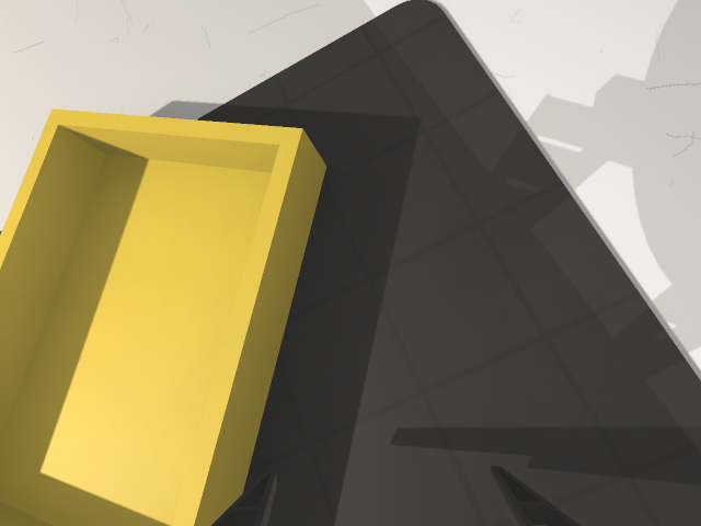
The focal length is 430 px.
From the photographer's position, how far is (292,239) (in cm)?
15.4

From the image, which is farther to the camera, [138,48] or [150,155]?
[138,48]

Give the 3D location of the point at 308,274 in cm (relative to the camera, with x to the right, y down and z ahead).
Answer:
(-1.6, 0.4, 16.3)

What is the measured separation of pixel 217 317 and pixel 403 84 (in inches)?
4.69

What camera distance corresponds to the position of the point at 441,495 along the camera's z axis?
0.13 meters

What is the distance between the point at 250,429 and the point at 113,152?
14.0cm

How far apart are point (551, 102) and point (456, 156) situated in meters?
0.04

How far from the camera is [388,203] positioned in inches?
6.40

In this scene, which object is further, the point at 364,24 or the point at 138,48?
the point at 138,48

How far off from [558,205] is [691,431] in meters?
0.08

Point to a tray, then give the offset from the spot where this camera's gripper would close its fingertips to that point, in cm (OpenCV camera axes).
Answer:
(145, 313), offset (-9.3, -4.1, 4.9)

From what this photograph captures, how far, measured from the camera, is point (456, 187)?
0.16m

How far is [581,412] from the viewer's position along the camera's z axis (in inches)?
5.12

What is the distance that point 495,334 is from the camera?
14.1 centimetres

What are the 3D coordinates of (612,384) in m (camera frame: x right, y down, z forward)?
(0.080, 0.037, 0.130)

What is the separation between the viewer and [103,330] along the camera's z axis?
17.6 cm

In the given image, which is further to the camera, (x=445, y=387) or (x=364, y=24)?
(x=364, y=24)

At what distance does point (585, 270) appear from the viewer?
0.14 metres
